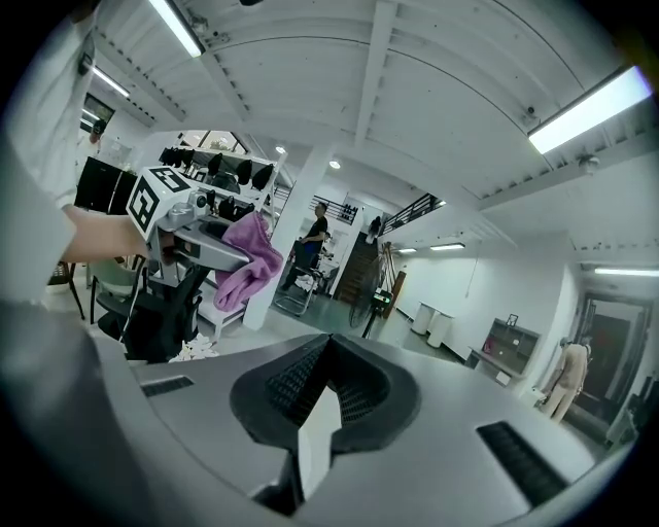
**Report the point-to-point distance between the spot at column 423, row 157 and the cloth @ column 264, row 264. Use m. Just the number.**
2.43

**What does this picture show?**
A fisheye view from a gripper in a bright, white-walled indoor space, with another hand-held gripper holding a cloth and a few people in the background.

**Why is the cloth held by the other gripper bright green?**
It isn't green; it's purple.

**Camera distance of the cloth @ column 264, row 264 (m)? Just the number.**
0.19

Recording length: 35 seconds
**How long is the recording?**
35 seconds

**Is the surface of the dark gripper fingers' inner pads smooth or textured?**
Textured

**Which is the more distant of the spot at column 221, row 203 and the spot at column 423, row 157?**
spot at column 423, row 157

